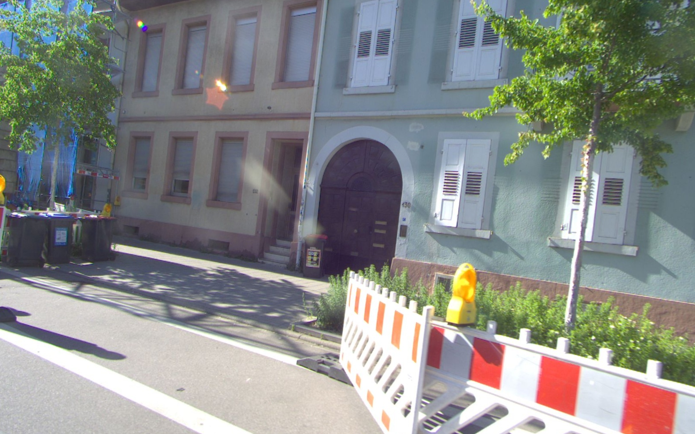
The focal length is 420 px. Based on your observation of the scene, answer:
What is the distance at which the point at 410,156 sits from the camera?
10.5m

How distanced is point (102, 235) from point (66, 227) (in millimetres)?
763

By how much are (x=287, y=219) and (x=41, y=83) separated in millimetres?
7393

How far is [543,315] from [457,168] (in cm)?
512

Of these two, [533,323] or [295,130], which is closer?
[533,323]

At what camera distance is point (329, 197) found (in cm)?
1182

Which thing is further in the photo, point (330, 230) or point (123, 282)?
point (330, 230)

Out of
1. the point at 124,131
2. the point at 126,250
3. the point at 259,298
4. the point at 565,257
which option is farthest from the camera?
the point at 124,131

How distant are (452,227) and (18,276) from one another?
8770 millimetres

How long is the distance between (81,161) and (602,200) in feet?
60.5

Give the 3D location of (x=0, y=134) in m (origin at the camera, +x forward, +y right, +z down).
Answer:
(13.03, -10.32, -2.36)

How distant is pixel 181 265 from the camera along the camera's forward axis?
11.0 m

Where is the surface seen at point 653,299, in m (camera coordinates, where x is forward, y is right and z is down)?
(7.82, 5.77, 1.49)

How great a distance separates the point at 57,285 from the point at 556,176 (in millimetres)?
9814

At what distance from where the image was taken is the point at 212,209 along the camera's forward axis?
44.9 ft

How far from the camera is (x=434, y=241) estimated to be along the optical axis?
10021mm

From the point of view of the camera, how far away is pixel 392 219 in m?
10.8

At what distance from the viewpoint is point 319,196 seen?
470 inches

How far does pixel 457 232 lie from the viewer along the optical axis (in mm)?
9733

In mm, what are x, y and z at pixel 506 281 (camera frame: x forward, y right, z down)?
(9129, 3462, 1355)

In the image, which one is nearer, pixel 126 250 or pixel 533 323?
pixel 533 323

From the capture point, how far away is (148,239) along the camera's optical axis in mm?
15093

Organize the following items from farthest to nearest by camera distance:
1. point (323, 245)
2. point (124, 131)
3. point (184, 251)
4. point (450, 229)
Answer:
point (124, 131) > point (184, 251) > point (323, 245) > point (450, 229)
